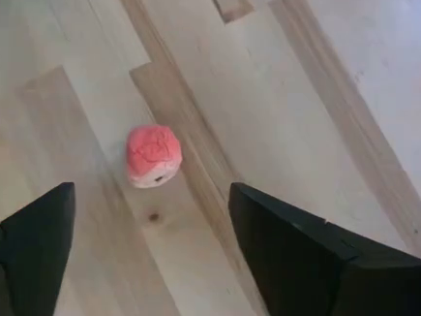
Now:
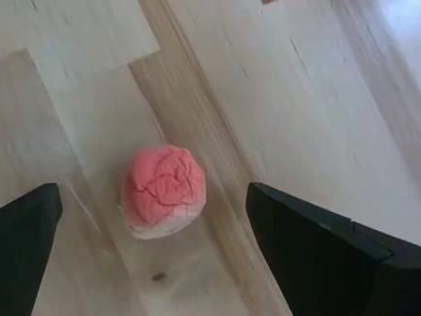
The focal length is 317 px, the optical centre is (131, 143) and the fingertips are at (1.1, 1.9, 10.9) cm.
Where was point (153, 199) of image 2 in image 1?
[142, 158]
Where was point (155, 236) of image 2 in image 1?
[148, 185]
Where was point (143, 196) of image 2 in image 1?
[136, 156]
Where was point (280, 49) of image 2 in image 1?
[238, 55]
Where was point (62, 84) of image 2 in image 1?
[85, 88]
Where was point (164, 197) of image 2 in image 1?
[149, 156]
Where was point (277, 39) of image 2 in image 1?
[236, 48]
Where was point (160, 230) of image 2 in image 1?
[148, 178]
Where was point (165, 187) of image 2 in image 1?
[150, 150]
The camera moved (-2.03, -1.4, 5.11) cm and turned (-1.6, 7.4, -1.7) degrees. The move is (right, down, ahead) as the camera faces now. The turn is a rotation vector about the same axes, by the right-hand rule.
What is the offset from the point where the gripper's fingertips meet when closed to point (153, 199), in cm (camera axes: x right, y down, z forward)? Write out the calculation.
Same point in image 1: (142, 158)
Lens distortion: small
Without the rotation = (142, 158) rotated by (1.6, -7.4, 1.7) degrees = (101, 149)
Shift in x = 101 − 153 = -52 px
Pixels from centre = 101 − 131 = -30 px
Depth = (focal length × move right − pixels from centre × move ahead) ÷ shift = (317 × (-2.03) − (-30) × 5.11) ÷ (-52) = (-643.51 − (-153.3)) ÷ (-52) = -490.21 ÷ (-52) = 9.4 cm
Right of the camera = (x − centre x) × depth ÷ focal length = (153 − 131) × 9.4 ÷ 317 = 0.7 cm
Down from the camera = (y − centre y) × depth ÷ focal length = (199 − 143) × 9.4 ÷ 317 = 1.7 cm
Offset = (right, down, depth) − fingertips = (0.7, 1.7, 9.4) − (1.1, 1.9, 10.9) = (-0.4, -0.2, -1.5) cm
Would closing now pinch that exact spot? yes
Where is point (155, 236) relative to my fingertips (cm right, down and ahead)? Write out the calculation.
Same point in image 1: (148, 185)
Lens distortion: small
Without the rotation = (148, 185) rotated by (1.6, -7.4, 1.7) degrees = (106, 176)
Shift in y = 176 − 236 = -60 px
Pixels from centre = 176 − 143 = 33 px
Depth = (focal length × move down − pixels from centre × move ahead) ÷ shift = (317 × (-1.4) − 33 × 5.11) ÷ (-60) = (-443.8 − 168.63) ÷ (-60) = -612.43 ÷ (-60) = 10.2 cm
Right of the camera = (x − centre x) × depth ÷ focal length = (155 − 131) × 10.2 ÷ 317 = 0.8 cm
Down from the camera = (y − centre y) × depth ÷ focal length = (236 − 143) × 10.2 ÷ 317 = 3.0 cm
Offset = (right, down, depth) − fingertips = (0.8, 3.0, 10.2) − (1.1, 1.9, 10.9) = (-0.3, 1.1, -0.7) cm
Would closing now pinch that exact spot? yes
